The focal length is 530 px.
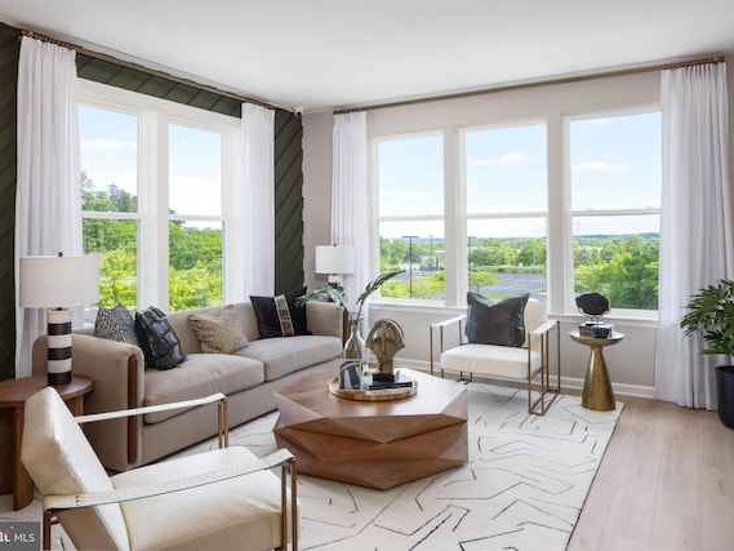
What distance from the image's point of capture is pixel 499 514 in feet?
8.38

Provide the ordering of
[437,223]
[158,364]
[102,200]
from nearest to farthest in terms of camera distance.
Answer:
1. [158,364]
2. [102,200]
3. [437,223]

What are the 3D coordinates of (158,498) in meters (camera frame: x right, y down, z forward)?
(-0.73, 0.78, 1.84)

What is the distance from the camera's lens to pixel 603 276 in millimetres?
4728

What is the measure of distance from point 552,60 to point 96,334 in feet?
12.9

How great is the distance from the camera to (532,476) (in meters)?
2.97

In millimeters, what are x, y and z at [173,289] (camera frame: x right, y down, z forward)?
(-1721, 126, 4697)

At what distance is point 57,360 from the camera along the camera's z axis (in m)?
2.93

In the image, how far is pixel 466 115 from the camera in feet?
17.0

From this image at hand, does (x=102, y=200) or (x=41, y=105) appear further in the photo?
(x=102, y=200)

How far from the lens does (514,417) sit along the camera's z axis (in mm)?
3972

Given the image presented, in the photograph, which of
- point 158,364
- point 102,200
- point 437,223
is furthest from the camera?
point 437,223

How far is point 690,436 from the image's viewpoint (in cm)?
356

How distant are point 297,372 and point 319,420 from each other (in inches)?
60.8

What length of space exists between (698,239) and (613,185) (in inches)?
34.6

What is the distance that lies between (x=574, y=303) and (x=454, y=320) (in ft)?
3.74

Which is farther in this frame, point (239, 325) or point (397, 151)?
point (397, 151)

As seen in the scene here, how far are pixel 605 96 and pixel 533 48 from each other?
1026 millimetres

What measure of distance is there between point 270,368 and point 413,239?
7.62ft

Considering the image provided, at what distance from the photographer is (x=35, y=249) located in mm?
3436

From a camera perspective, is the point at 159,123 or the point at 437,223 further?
the point at 437,223

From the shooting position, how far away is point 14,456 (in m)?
2.69

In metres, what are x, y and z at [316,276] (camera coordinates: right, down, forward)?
(-0.56, 0.01, 5.93)
